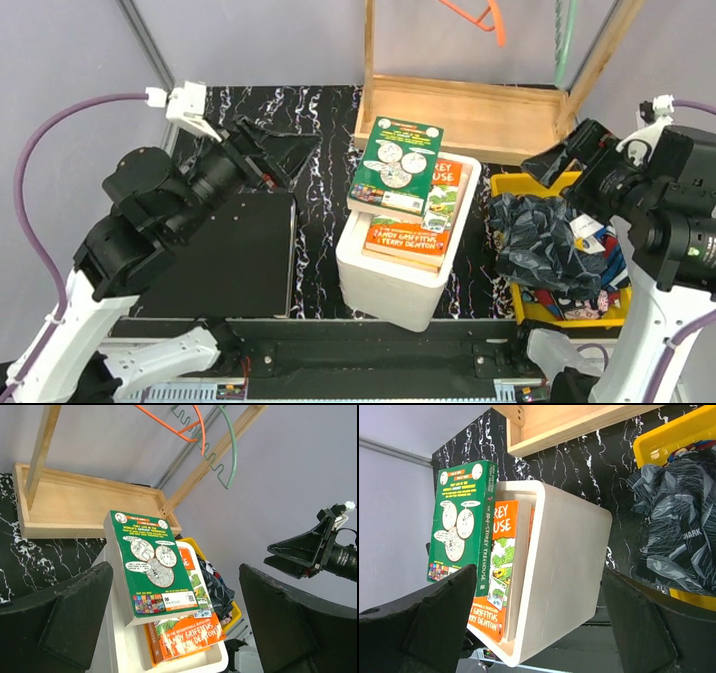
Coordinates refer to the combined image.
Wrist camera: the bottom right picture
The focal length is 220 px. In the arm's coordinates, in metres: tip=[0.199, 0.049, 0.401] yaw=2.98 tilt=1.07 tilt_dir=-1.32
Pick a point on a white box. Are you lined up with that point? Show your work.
White box: at (571, 572)
Where the gripper would land if it went straight down: (646, 558)
Error right in the image ≈ -0.094 m
Error up in the image ≈ -0.021 m
Image right, in the arm's axes = (cos(yaw), sin(yaw)) = (cos(2.98), sin(2.98)) = (-0.987, 0.161)
Image up, in the arm's axes = (-sin(yaw), cos(yaw)) = (-0.161, -0.987)
Move = error right × image right + error up × image up = -0.094 × (-0.987, 0.161) + (-0.021) × (-0.161, -0.987) = (0.096, 0.006) m
New position = tip + move = (0.199, 0.049) + (0.096, 0.006) = (0.295, 0.055) m
Distance to move = √(0.096² + 0.006²) = 0.096 m
Lined up (within 0.02 m)? 0.096 ≥ 0.02, so no
